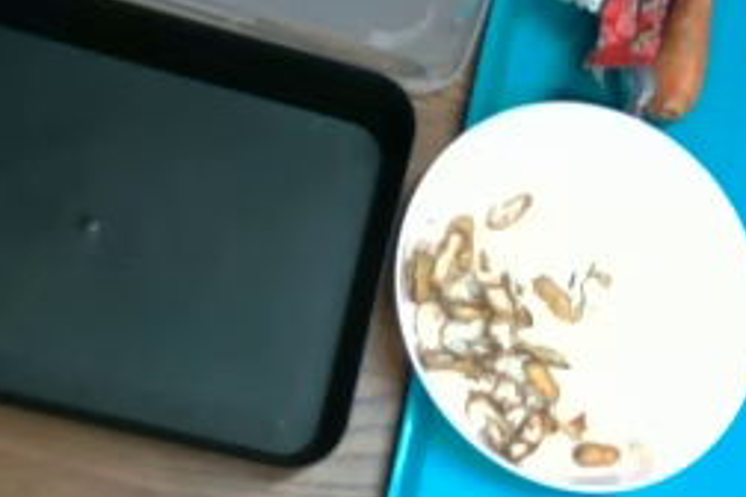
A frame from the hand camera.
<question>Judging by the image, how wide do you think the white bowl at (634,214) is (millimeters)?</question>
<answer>The white bowl at (634,214): about 186 mm.</answer>
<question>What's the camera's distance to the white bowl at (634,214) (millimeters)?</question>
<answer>That's 476 mm.</answer>
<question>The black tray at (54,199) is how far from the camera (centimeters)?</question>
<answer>Estimated at 44.1 cm.</answer>
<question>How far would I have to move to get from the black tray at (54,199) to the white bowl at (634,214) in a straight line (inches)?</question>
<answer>I'd say 10.9 in.</answer>
